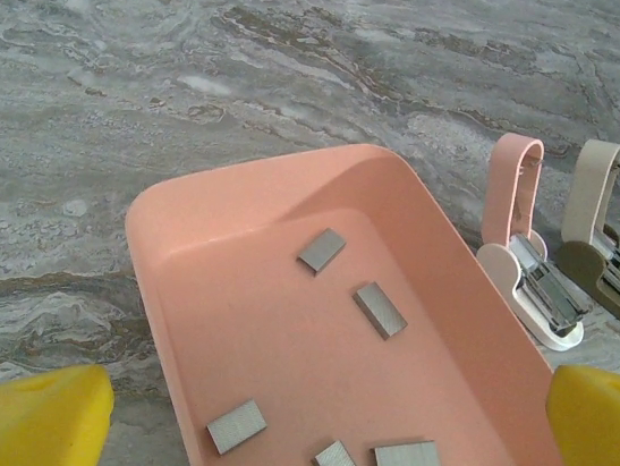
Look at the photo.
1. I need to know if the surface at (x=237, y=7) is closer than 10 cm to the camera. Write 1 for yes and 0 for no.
0
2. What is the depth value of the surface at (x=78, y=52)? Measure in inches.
10.7 in.
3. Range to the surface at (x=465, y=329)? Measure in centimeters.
19.9 cm, roughly.
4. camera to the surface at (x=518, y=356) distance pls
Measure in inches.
7.0 in from the camera.
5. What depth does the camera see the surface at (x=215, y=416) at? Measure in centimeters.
17.4 cm, roughly.
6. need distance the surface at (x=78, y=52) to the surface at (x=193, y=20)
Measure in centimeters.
8.3 cm or so.
